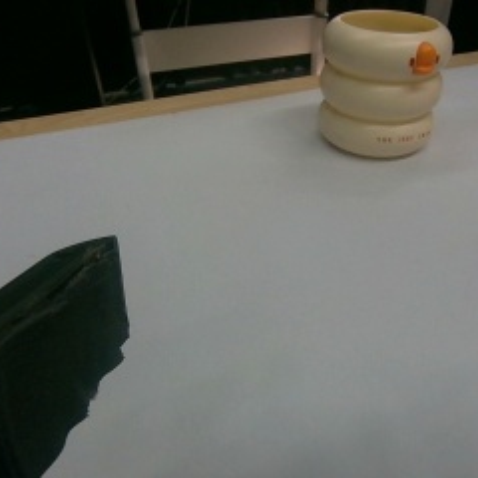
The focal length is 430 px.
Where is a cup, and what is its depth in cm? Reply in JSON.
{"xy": [385, 44], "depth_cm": 31.1}
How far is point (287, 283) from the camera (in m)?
0.249
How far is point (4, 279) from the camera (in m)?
0.245
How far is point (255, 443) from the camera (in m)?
0.177
